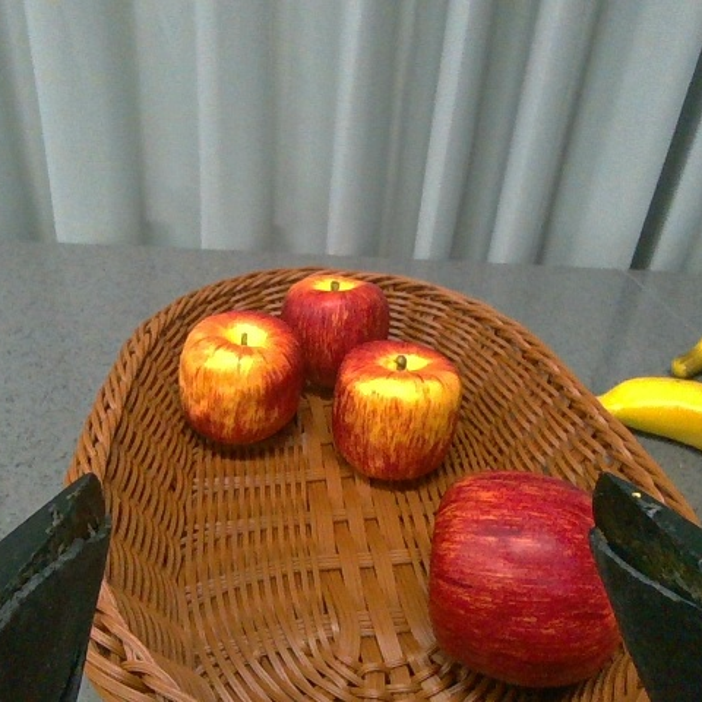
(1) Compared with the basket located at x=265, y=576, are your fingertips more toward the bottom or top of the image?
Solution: Top.
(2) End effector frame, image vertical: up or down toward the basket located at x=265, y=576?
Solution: Down.
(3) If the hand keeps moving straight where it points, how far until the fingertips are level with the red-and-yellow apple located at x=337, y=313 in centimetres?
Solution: ~22.9 centimetres.
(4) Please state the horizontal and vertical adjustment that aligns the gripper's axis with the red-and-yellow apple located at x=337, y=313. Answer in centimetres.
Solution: 2.1 centimetres to the right, then 7.6 centimetres down.
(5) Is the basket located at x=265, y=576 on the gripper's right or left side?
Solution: Left.
